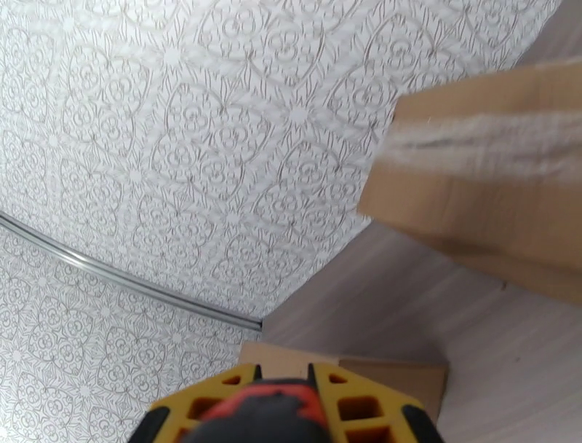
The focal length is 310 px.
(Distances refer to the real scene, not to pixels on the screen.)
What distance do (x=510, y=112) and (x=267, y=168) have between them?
40.0 centimetres

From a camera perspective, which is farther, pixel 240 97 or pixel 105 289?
pixel 105 289

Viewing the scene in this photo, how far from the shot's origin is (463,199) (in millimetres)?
171

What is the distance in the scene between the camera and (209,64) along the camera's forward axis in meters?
0.377

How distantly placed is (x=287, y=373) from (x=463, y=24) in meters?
0.498

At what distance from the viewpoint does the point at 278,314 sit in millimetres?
742

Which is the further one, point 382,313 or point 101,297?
point 101,297

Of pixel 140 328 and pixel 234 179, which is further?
pixel 140 328

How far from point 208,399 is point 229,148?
0.448 meters

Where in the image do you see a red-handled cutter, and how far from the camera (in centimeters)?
(266, 405), 5.7 centimeters

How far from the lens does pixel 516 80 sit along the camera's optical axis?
14.0cm

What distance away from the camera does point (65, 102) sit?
0.399 m

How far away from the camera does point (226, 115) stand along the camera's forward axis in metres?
0.435

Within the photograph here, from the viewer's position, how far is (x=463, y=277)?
315 millimetres

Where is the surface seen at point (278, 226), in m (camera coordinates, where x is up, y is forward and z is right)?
(-0.008, 0.596, -0.016)

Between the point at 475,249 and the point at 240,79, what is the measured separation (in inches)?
14.43

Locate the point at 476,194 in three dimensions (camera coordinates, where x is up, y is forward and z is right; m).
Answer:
(0.017, 0.162, 0.118)

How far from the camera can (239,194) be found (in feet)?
1.775
